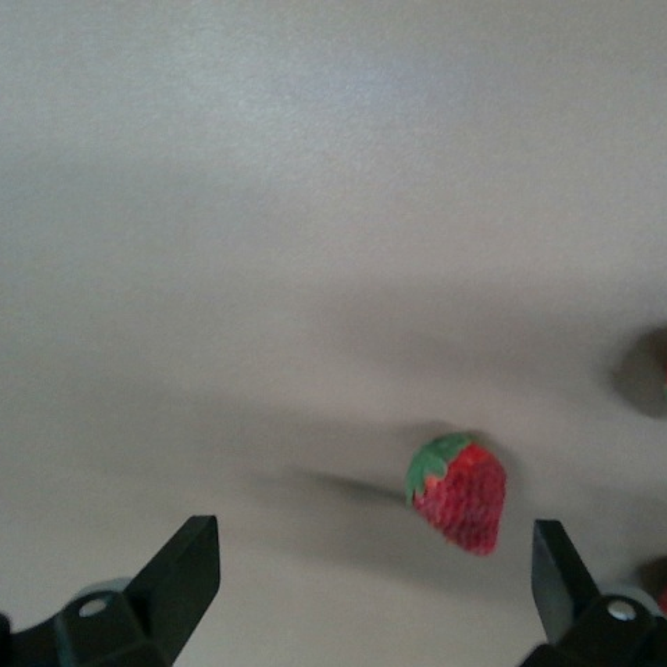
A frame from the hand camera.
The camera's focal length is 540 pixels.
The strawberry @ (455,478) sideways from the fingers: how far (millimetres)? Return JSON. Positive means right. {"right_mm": 23}
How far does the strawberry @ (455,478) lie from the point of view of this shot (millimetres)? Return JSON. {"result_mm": 165}
